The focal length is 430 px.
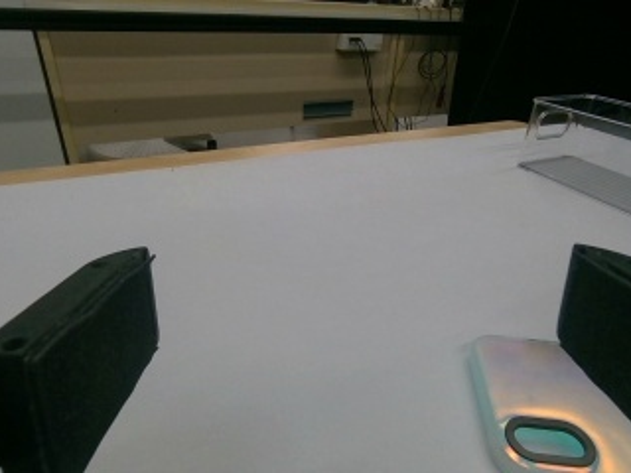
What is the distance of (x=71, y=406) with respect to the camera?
6.4cm

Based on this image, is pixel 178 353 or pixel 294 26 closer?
pixel 178 353

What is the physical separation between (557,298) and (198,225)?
0.251 m

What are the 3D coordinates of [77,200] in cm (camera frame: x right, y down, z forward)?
(-19.6, -3.0, 35.1)

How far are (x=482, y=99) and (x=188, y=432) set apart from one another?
156.3 centimetres

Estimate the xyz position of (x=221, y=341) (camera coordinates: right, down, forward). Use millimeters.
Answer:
(-48, 54, 219)

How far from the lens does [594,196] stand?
16.21 inches

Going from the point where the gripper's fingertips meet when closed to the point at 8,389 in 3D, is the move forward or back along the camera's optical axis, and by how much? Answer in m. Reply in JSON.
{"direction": "back", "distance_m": 0.057}

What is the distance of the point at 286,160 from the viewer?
45.6 cm

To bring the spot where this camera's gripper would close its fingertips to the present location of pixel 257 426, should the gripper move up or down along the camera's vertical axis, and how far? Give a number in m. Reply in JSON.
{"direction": "down", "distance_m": 0.072}

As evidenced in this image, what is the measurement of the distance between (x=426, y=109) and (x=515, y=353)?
1729 mm

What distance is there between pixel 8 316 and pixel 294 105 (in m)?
1.438

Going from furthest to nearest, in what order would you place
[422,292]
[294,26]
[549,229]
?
1. [294,26]
2. [549,229]
3. [422,292]

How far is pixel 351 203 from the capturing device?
0.371 metres

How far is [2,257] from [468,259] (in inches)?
12.22

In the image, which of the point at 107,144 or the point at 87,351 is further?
the point at 107,144

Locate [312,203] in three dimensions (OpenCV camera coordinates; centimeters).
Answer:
(-0.3, -2.8, 36.7)

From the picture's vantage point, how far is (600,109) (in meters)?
0.471

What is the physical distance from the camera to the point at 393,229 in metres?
0.334

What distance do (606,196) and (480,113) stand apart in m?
1.208

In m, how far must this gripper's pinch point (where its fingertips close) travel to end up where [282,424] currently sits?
0.100

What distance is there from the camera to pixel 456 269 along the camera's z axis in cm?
29.0

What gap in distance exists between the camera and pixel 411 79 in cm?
170.0

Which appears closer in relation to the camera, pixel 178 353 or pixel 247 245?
pixel 178 353

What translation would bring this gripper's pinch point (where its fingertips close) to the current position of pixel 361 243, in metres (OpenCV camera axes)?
(0.025, -0.002, 0.200)

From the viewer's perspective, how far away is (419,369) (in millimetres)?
210

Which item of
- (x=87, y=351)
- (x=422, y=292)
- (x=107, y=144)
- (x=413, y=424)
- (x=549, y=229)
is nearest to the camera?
(x=87, y=351)
